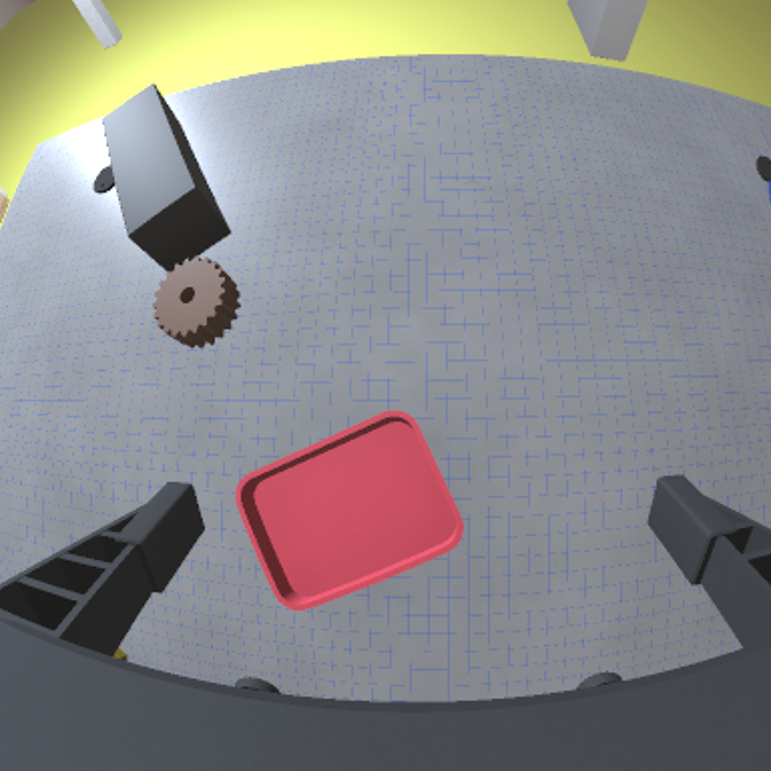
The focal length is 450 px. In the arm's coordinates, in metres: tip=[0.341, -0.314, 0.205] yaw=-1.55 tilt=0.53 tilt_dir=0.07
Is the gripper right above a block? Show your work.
Block: pixel (161, 181)
Spot straight below the gripper: (432, 499)
Offset right in the picture ≈ -0.148 m
Offset up in the picture ≈ 0.164 m
Picture right, in the arm's axes = (cos(yaw), sin(yaw)) = (cos(-1.55), sin(-1.55)) = (0.021, -1.000)
Picture up, in the arm's axes = (-sin(yaw), cos(yaw)) = (1.000, 0.021)
Move = offset right * picture right + offset up * picture up = -0.148 * (0.021, -1.000) + 0.164 * (1.000, 0.021) = (0.161, 0.151) m
Goal = tip + move = (0.341, -0.314) + (0.161, 0.151) = (0.502, -0.163) m
Length of the move = sqrt(0.161^2 + 0.151^2) = 0.221 m
Lined up (within 0.02 m)? 0.221 >= 0.02, so no
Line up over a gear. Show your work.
Gear: pixel (205, 308)
Spot straight below the gripper: (432, 499)
Offset right in the picture ≈ -0.117 m
Offset up in the picture ≈ 0.095 m
Picture right, in the arm's axes = (cos(yaw), sin(yaw)) = (cos(-1.55), sin(-1.55)) = (0.021, -1.000)
Picture up, in the arm's axes = (-sin(yaw), cos(yaw)) = (1.000, 0.021)
Move = offset right * picture right + offset up * picture up = -0.117 * (0.021, -1.000) + 0.095 * (1.000, 0.021) = (0.093, 0.119) m
Goal = tip + move = (0.341, -0.314) + (0.093, 0.119) = (0.434, -0.195) m
Length of the move = sqrt(0.093^2 + 0.119^2) = 0.151 m
Lined up already (within 0.02 m)? 0.151 >= 0.02, so no
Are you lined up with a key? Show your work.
Key: pixel (103, 181)
Spot straight below the gripper: (432, 499)
Offset right in the picture ≈ -0.254 m
Offset up in the picture ≈ 0.225 m
Picture right, in the arm's axes = (cos(yaw), sin(yaw)) = (cos(-1.55), sin(-1.55)) = (0.021, -1.000)
Picture up, in the arm's axes = (-sin(yaw), cos(yaw)) = (1.000, 0.021)
Move = offset right * picture right + offset up * picture up = -0.254 * (0.021, -1.000) + 0.225 * (1.000, 0.021) = (0.220, 0.259) m
Goal = tip + move = (0.341, -0.314) + (0.220, 0.259) = (0.561, -0.055) m
Length of the move = sqrt(0.220^2 + 0.259^2) = 0.340 m
Lined up (within 0.02 m)? 0.340 >= 0.02, so no
